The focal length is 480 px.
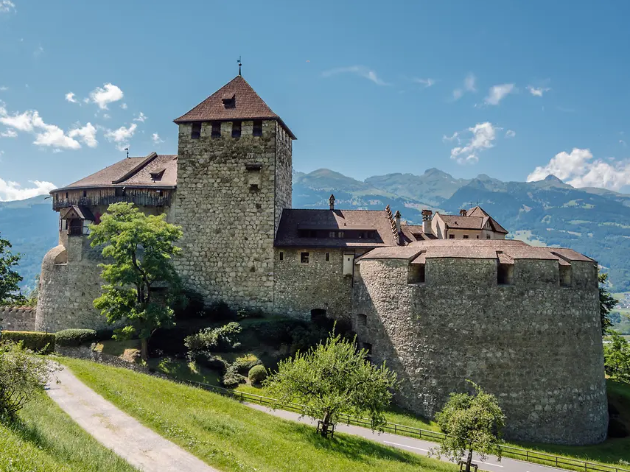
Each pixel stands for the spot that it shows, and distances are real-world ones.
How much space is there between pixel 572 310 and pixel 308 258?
20524 millimetres

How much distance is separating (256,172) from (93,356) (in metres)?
19.7

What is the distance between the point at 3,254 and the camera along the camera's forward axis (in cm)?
3875

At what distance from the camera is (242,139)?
1685 inches

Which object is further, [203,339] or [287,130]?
[287,130]

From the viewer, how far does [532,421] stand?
103 feet

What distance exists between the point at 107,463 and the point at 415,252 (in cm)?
2487

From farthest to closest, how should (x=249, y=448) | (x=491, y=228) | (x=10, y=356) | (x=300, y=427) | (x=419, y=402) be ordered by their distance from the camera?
(x=491, y=228) → (x=419, y=402) → (x=300, y=427) → (x=249, y=448) → (x=10, y=356)

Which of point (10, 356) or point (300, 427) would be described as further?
point (300, 427)

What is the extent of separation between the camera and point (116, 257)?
3518 centimetres

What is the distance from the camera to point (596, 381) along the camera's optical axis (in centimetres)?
3359

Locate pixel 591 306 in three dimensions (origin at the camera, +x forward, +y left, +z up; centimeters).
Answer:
(3394, -1959, -502)

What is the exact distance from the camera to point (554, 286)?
32655mm

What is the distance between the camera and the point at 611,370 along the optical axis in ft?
172

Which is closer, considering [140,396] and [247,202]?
[140,396]

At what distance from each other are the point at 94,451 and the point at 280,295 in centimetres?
2610

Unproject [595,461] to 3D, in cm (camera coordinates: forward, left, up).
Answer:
(2895, -1694, -1364)

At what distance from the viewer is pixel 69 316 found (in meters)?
42.1

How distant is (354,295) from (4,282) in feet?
89.7

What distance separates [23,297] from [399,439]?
1210 inches

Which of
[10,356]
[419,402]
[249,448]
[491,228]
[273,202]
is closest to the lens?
[10,356]

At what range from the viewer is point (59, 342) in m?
38.6

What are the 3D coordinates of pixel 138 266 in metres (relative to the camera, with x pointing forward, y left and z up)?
(35.78, 13.19, -2.32)
